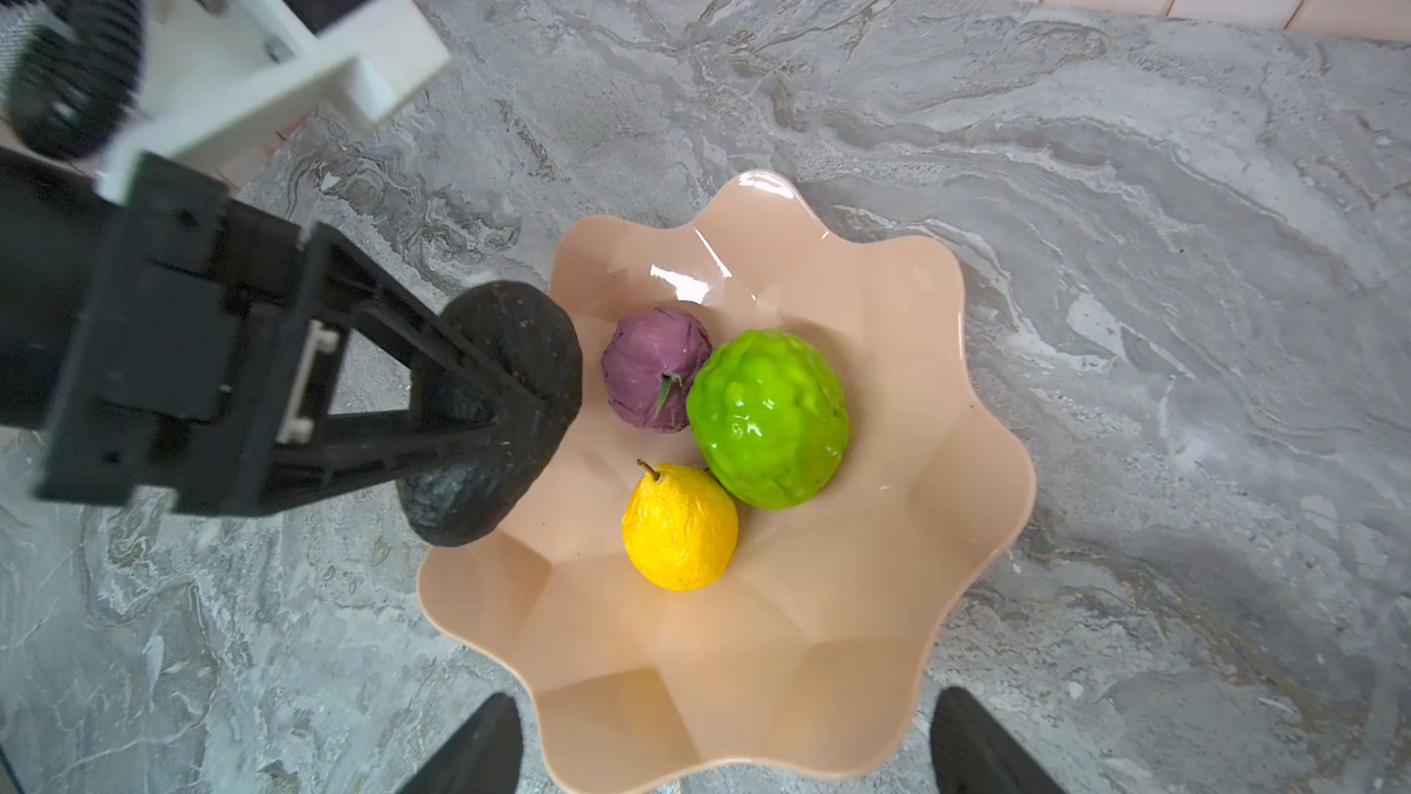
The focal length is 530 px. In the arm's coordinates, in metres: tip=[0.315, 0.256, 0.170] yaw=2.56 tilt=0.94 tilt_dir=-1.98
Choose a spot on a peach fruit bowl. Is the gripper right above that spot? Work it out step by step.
Peach fruit bowl: at (769, 669)
Going straight down, the gripper lands at: (785, 705)
Error right in the picture ≈ -0.007 m
Error up in the picture ≈ 0.012 m
Picture right, in the arm's axes = (cos(yaw), sin(yaw)) = (cos(2.56), sin(2.56)) = (-0.836, 0.549)
Picture up, in the arm's axes = (-sin(yaw), cos(yaw)) = (-0.549, -0.836)
Move = error right · picture right + error up · picture up = -0.007 · (-0.836, 0.549) + 0.012 · (-0.549, -0.836) = (-0.001, -0.014) m
Target = tip + move = (0.315, 0.256) + (-0.001, -0.014) = (0.314, 0.242) m
Distance to move = √((-0.001)² + (-0.014)²) = 0.014 m
Lined up (within 0.02 m)? 0.014 < 0.02, so yes
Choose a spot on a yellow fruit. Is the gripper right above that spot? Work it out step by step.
Yellow fruit: at (680, 523)
Going straight down, the gripper lands at: (785, 705)
Error right in the picture ≈ -0.038 m
Error up in the picture ≈ 0.063 m
Picture right, in the arm's axes = (cos(yaw), sin(yaw)) = (cos(2.56), sin(2.56)) = (-0.836, 0.549)
Picture up, in the arm's axes = (-sin(yaw), cos(yaw)) = (-0.549, -0.836)
Move = error right · picture right + error up · picture up = -0.038 · (-0.836, 0.549) + 0.063 · (-0.549, -0.836) = (-0.003, -0.074) m
Target = tip + move = (0.315, 0.256) + (-0.003, -0.074) = (0.312, 0.182) m
Distance to move = √((-0.003)² + (-0.074)²) = 0.074 m
Lined up (within 0.02 m)? 0.074 ≥ 0.02, so no
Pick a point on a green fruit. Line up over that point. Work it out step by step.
Green fruit: at (769, 422)
Going straight down, the gripper lands at: (785, 705)
Error right in the picture ≈ 0.003 m
Error up in the picture ≈ 0.092 m
Picture right, in the arm's axes = (cos(yaw), sin(yaw)) = (cos(2.56), sin(2.56)) = (-0.836, 0.549)
Picture up, in the arm's axes = (-sin(yaw), cos(yaw)) = (-0.549, -0.836)
Move = error right · picture right + error up · picture up = 0.003 · (-0.836, 0.549) + 0.092 · (-0.549, -0.836) = (-0.053, -0.075) m
Target = tip + move = (0.315, 0.256) + (-0.053, -0.075) = (0.262, 0.181) m
Distance to move = √((-0.053)² + (-0.075)²) = 0.092 m
Lined up to begin with (within 0.02 m)? 0.092 ≥ 0.02, so no
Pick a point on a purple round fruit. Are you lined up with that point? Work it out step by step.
Purple round fruit: at (659, 350)
Going straight down, the gripper lands at: (785, 705)
Error right in the picture ≈ -0.046 m
Error up in the picture ≈ 0.136 m
Picture right, in the arm's axes = (cos(yaw), sin(yaw)) = (cos(2.56), sin(2.56)) = (-0.836, 0.549)
Picture up, in the arm's axes = (-sin(yaw), cos(yaw)) = (-0.549, -0.836)
Move = error right · picture right + error up · picture up = -0.046 · (-0.836, 0.549) + 0.136 · (-0.549, -0.836) = (-0.036, -0.139) m
Target = tip + move = (0.315, 0.256) + (-0.036, -0.139) = (0.279, 0.117) m
Distance to move = √((-0.036)² + (-0.139)²) = 0.144 m
Lined up (within 0.02 m)? 0.144 ≥ 0.02, so no
